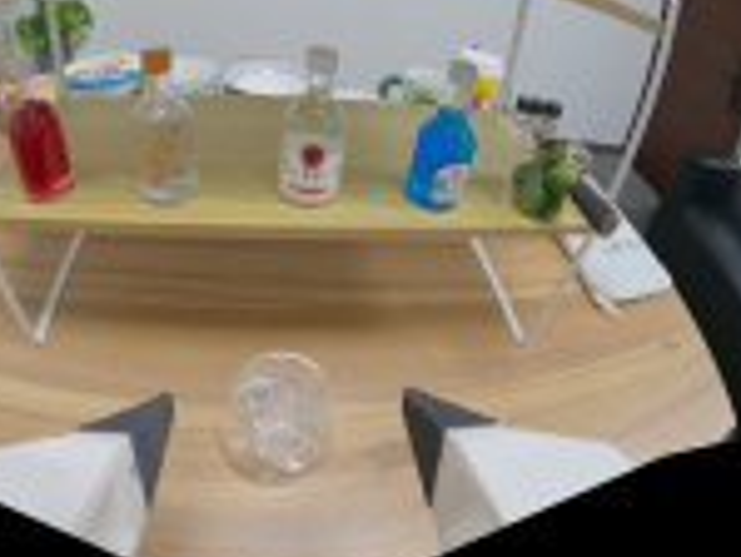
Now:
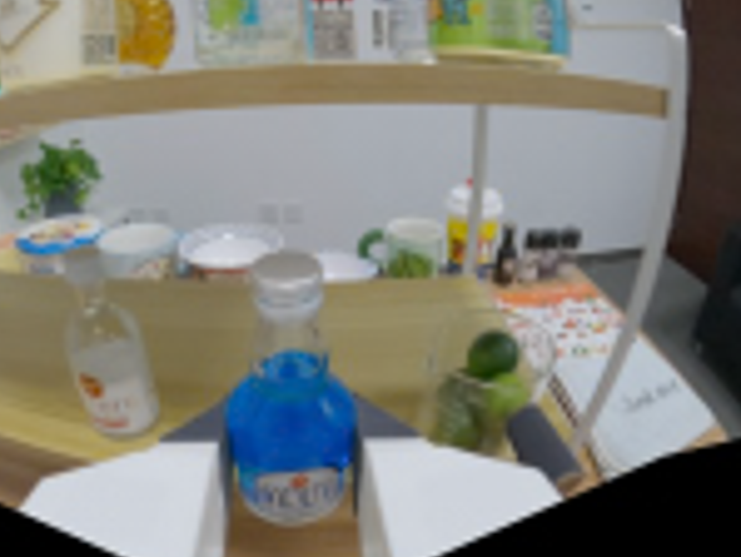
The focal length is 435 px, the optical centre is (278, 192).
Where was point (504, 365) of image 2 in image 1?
[559, 158]
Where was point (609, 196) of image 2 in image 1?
[574, 89]
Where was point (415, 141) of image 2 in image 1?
[396, 6]
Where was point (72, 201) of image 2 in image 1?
[67, 49]
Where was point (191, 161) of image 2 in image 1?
[175, 9]
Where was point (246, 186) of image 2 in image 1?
[228, 35]
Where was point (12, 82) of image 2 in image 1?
out of view
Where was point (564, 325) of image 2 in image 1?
hidden
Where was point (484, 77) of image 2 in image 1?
out of view
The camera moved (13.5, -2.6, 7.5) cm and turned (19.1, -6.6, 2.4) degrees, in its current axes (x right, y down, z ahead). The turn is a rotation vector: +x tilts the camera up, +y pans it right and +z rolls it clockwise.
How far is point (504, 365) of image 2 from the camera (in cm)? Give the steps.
Same point in image 1: (559, 158)
Lens distortion: too large to triangulate
Estimated depth ≈ 16.6 cm
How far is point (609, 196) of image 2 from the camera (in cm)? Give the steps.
Same point in image 1: (574, 89)
Lens distortion: too large to triangulate
Estimated depth ≈ 195.4 cm
